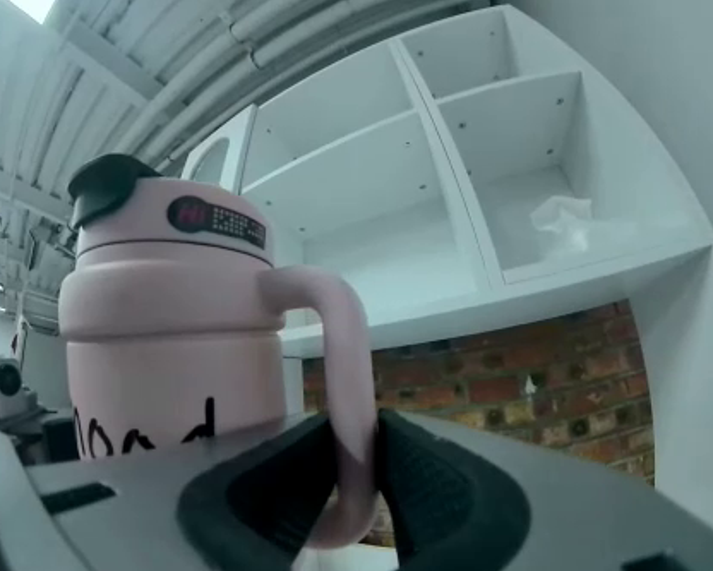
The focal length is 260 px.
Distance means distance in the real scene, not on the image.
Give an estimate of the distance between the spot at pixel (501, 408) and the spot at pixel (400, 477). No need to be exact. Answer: Approx. 49 cm
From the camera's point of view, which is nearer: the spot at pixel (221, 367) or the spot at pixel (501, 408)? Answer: The spot at pixel (221, 367)
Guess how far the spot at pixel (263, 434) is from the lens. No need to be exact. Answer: Approx. 8 cm
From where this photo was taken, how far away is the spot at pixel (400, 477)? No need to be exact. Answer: Approx. 8 cm
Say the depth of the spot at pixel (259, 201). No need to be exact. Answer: Approx. 52 cm
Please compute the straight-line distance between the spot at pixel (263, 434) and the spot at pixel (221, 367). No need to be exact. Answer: Approx. 3 cm
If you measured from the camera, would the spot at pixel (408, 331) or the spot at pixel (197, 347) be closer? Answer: The spot at pixel (197, 347)
